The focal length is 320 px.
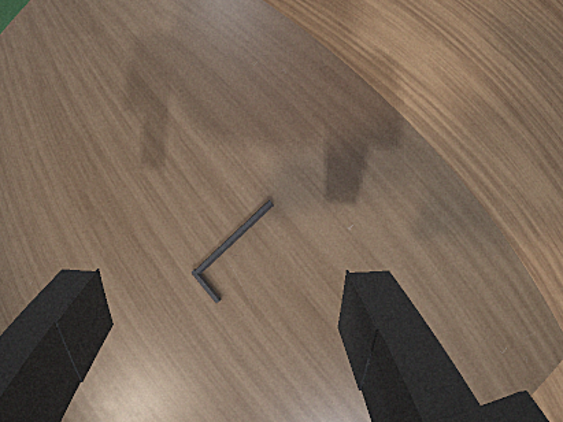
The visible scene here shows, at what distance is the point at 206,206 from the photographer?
150 mm

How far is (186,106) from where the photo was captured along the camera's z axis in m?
0.160

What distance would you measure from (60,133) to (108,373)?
0.498 ft

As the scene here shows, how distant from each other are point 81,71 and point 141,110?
0.071m

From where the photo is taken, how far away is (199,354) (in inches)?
5.52

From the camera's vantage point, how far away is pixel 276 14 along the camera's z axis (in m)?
0.162

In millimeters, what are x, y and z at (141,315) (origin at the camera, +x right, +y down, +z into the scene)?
(-70, 53, 147)

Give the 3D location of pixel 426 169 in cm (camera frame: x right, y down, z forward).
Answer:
(6.7, -1.9, 13.9)

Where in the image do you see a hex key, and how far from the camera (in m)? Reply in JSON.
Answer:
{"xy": [225, 247], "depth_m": 0.143}

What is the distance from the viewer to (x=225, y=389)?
13.6 centimetres

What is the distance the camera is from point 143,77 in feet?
0.550

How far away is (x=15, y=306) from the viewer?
0.523 feet

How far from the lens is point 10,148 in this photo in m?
0.179

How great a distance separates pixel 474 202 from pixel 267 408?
137 millimetres

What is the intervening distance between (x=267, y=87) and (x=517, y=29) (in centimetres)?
16.4
